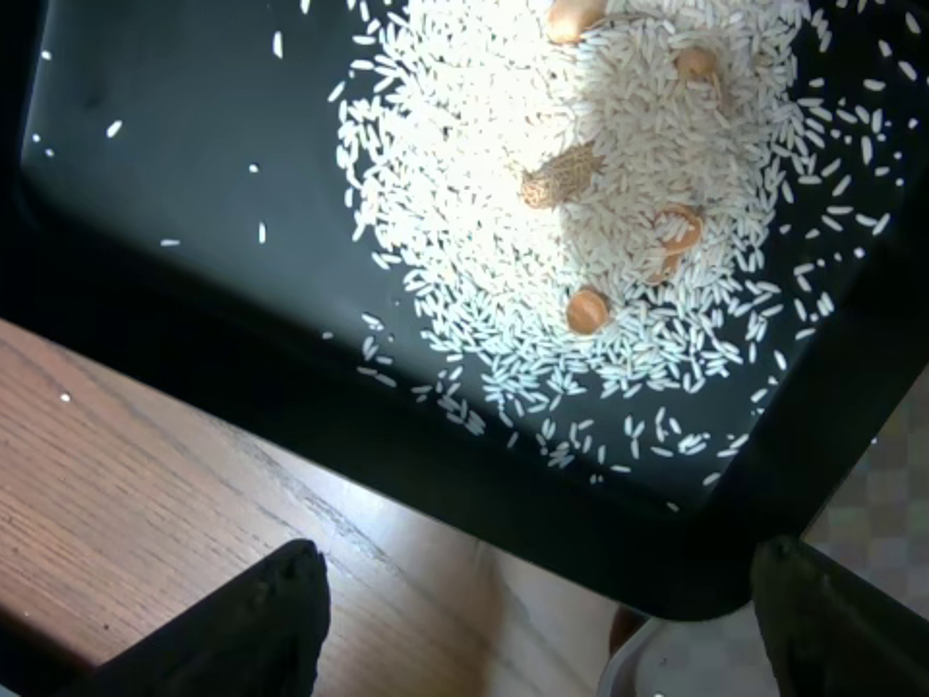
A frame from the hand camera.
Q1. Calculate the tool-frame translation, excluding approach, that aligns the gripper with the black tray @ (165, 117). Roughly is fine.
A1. left by 4 in, up by 2 in

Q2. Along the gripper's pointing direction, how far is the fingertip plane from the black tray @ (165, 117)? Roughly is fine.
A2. about 5 in

